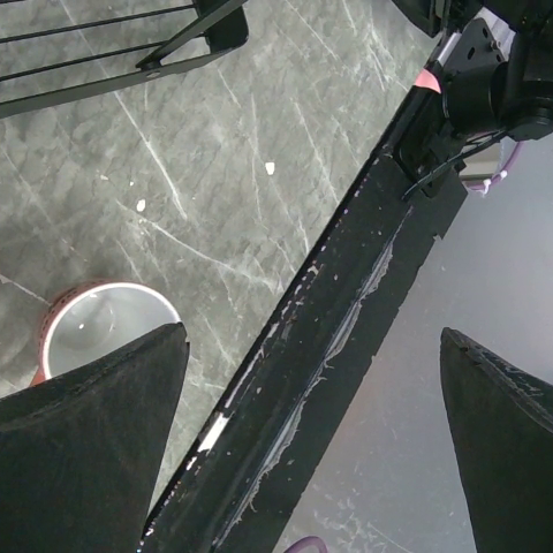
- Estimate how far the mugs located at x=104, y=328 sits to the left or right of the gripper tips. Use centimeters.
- 14.5 centimeters left.
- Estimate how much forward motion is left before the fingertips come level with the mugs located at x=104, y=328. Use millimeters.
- 99 millimeters.
